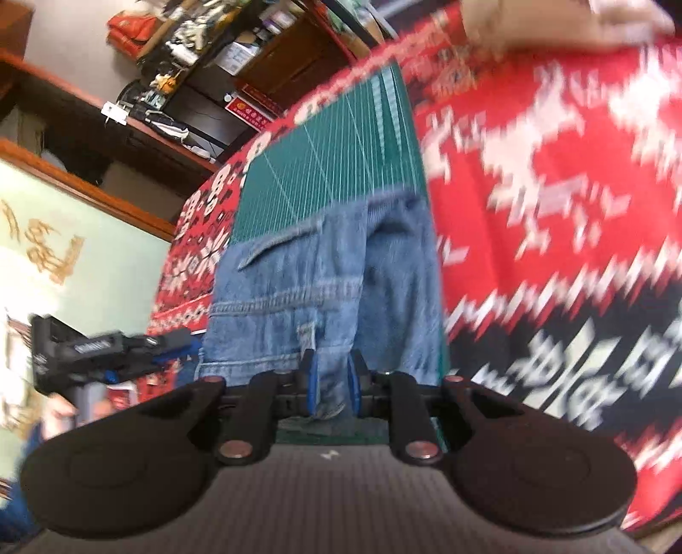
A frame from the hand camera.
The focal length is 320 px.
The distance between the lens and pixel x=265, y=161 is 48 centimeters.
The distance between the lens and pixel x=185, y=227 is 67 centimeters.
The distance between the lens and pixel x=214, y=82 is 169 centimeters.
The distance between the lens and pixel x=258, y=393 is 8 centimeters.
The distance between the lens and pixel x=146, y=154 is 216 centimeters.
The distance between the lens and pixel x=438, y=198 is 22 centimeters.
